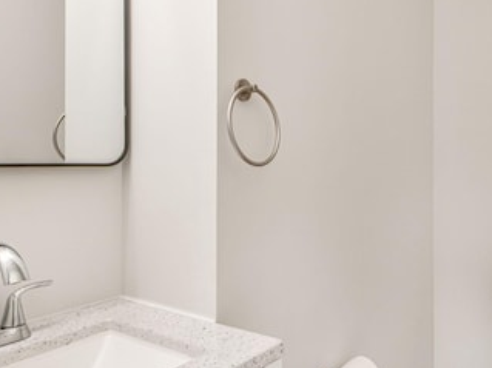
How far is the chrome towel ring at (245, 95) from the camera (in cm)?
95.6
